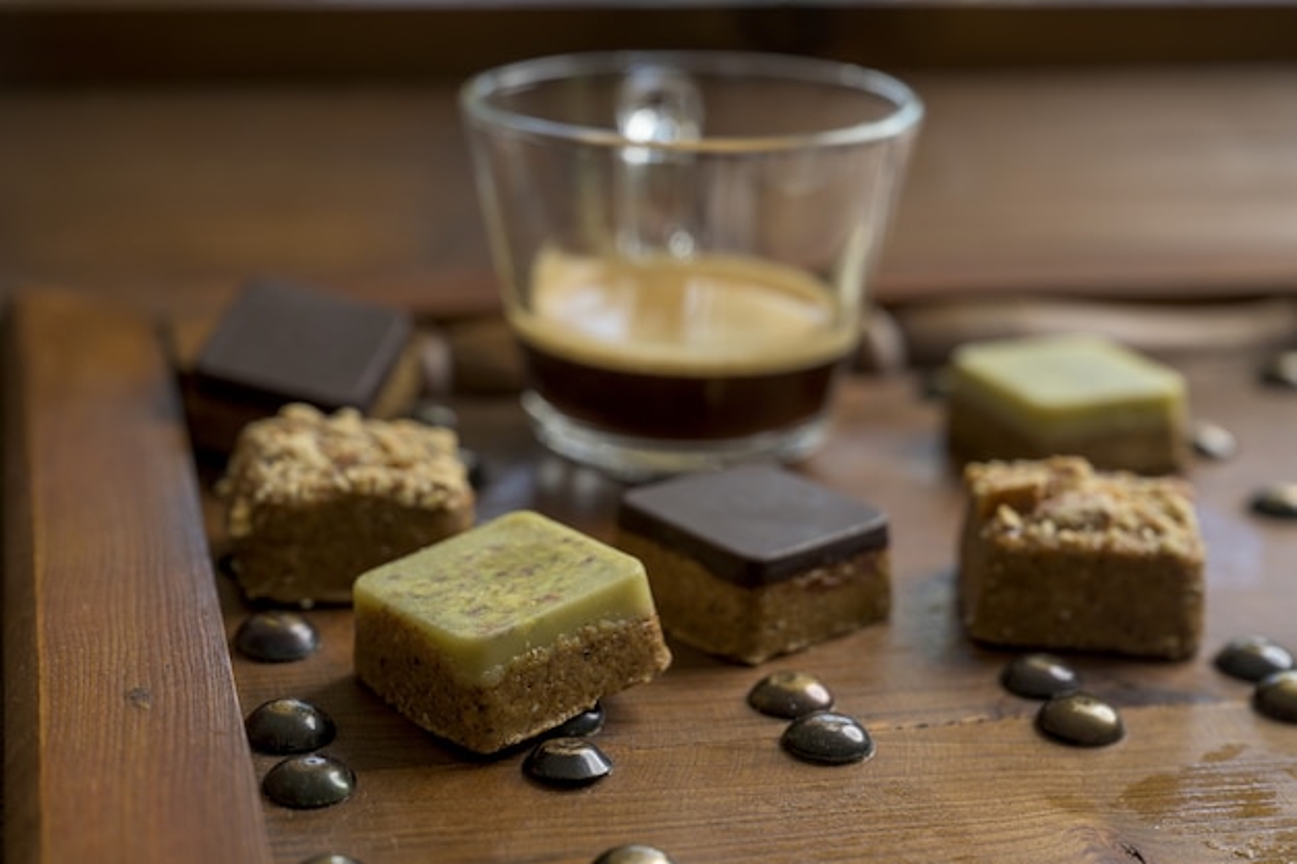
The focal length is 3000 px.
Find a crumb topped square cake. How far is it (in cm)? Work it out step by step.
Pixel: (336, 500)
Edge pixels: (226, 529), (463, 467)
Apparent span = √((463 − 226)² + (529 − 467)²) = 245 px
Actual span ≈ 3.1 cm
Depth = focal length × actual span / apparent span = 3000 × 3.1 / 245 = 38.0 cm
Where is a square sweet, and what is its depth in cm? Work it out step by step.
Pixel: (504, 630)
Edge pixels: (355, 647), (653, 614)
Apparent span = √((653 − 355)² + (647 − 614)²) = 300 px
Actual span ≈ 3.5 cm
Depth = focal length × actual span / apparent span = 3000 × 3.5 / 300 = 35.0 cm
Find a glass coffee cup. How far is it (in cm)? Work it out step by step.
Pixel: (684, 243)
Edge pixels: (622, 475), (738, 52)
Apparent span = √((738 − 622)² + (475 − 52)²) = 439 px
Actual span ≈ 6.4 cm
Depth = focal length × actual span / apparent span = 3000 × 6.4 / 439 = 43.7 cm
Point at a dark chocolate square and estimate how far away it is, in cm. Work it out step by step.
Pixel: (753, 523)
Edge pixels: (618, 510), (885, 533)
Apparent span = √((885 − 618)² + (533 − 510)²) = 268 px
Actual span ≈ 3.4 cm
Depth = focal length × actual span / apparent span = 3000 × 3.4 / 268 = 38.1 cm
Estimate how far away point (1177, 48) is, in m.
0.563
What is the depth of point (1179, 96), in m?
0.562
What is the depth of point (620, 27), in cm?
53.1
